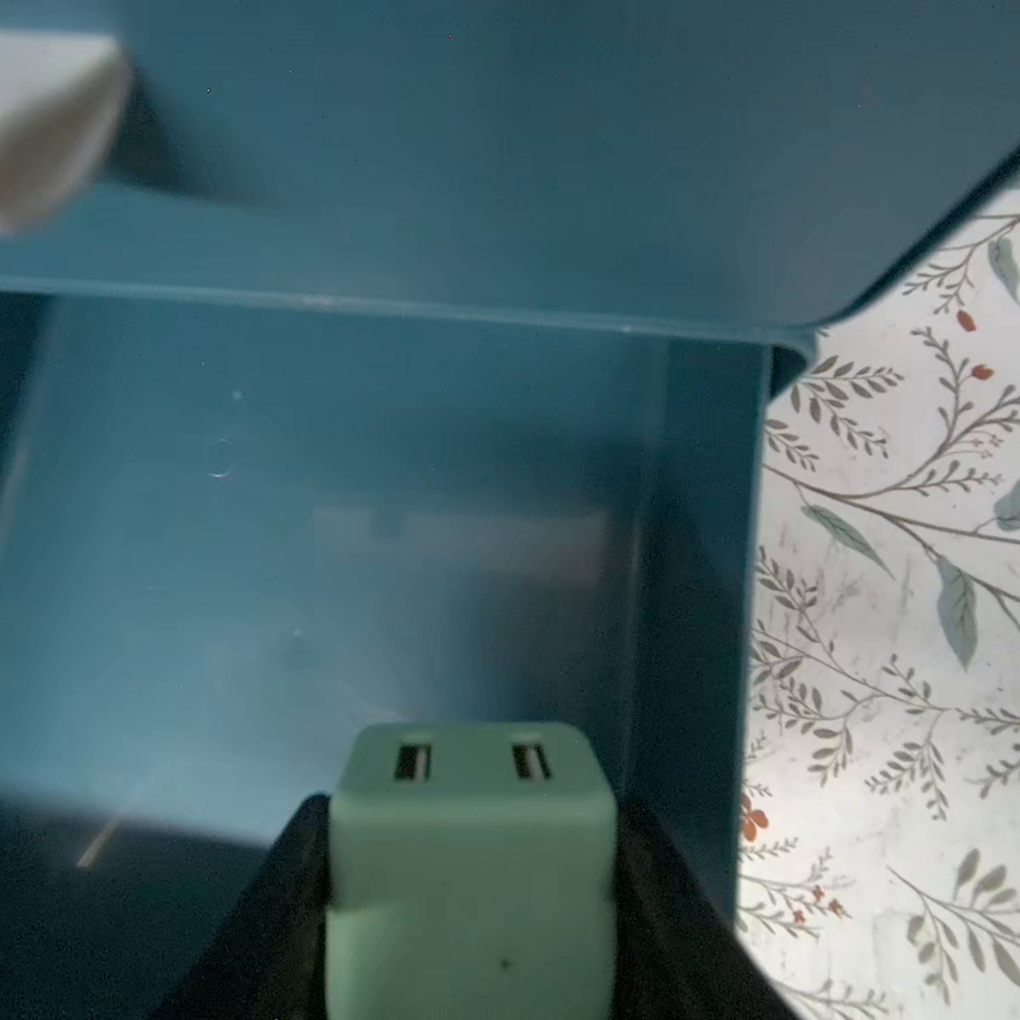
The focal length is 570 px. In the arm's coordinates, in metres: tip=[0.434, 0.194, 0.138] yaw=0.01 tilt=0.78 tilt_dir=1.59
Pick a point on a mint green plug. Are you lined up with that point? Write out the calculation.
Mint green plug: at (469, 847)
Spot straight below the gripper: (486, 828)
Offset right in the picture: about -0.002 m
Offset up in the picture: about 0.002 m
Picture right, in the arm's axes = (cos(yaw), sin(yaw)) = (cos(0.01), sin(0.01)) = (1.000, 0.010)
Picture up, in the arm's axes = (-sin(yaw), cos(yaw)) = (-0.010, 1.000)
Move = offset right * picture right + offset up * picture up = -0.002 * (1.000, 0.010) + 0.002 * (-0.010, 1.000) = (-0.002, 0.002) m
New position = tip + move = (0.434, 0.194) + (-0.002, 0.002) = (0.432, 0.196) m
Distance to move = sqrt((-0.002)^2 + 0.002^2) = 0.003 m
Lined up (within 0.02 m)? 0.003 < 0.02, so yes
